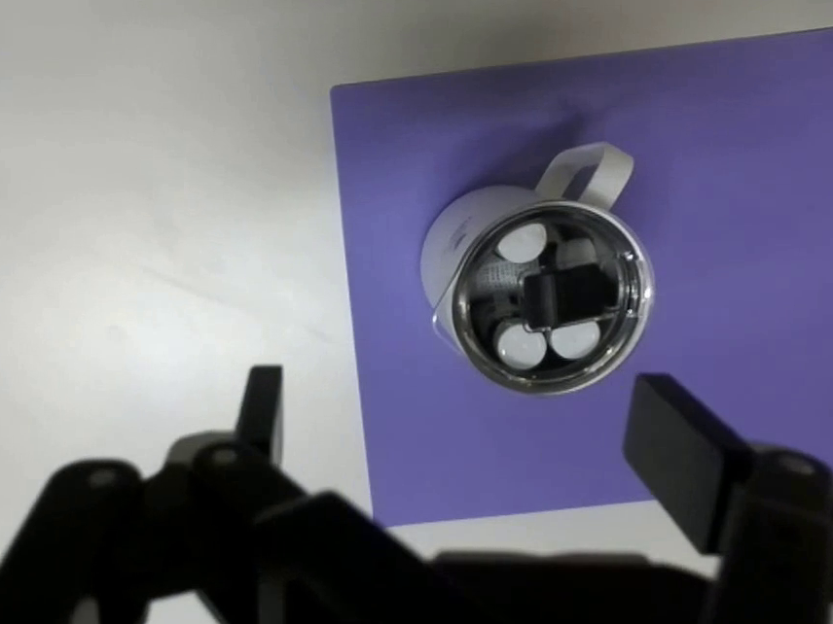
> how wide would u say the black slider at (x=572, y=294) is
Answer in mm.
Looks like 23 mm.
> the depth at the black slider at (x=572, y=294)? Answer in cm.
Approximately 31 cm.
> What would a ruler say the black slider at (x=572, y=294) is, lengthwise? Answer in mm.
Around 40 mm, longest side.
